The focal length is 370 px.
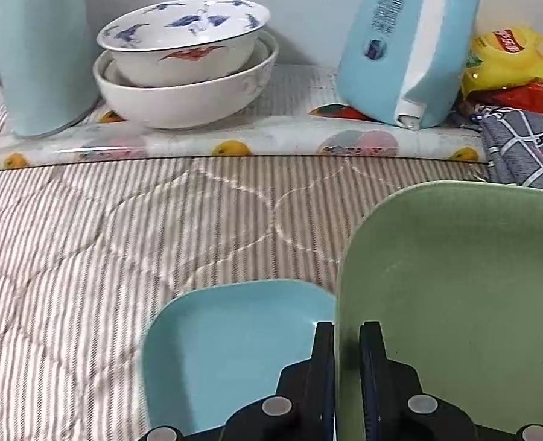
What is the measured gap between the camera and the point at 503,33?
393 millimetres

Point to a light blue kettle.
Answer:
(42, 41)

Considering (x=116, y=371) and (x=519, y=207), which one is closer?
(x=519, y=207)

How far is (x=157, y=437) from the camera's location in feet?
0.216

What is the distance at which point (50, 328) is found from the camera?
250 millimetres

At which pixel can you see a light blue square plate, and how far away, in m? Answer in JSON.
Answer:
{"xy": [225, 351], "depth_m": 0.236}

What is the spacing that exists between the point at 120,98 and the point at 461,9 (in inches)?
11.89

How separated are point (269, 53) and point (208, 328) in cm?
27.5

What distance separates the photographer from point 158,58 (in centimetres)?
28.9

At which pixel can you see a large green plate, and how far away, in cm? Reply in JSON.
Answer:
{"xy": [496, 320], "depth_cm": 12.8}

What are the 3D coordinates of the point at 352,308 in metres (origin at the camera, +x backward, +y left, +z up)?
(-0.120, -0.026, -0.029)

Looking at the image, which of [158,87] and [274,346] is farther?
[158,87]

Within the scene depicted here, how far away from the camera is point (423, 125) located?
14.92 inches

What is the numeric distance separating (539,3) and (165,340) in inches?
25.02

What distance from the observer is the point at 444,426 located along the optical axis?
0.060m

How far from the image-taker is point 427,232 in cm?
13.8

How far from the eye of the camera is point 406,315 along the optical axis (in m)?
0.132

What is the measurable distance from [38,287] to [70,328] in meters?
0.054

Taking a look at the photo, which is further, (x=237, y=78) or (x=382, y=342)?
(x=237, y=78)

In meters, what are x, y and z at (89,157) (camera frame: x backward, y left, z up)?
(-0.342, 0.187, 0.064)
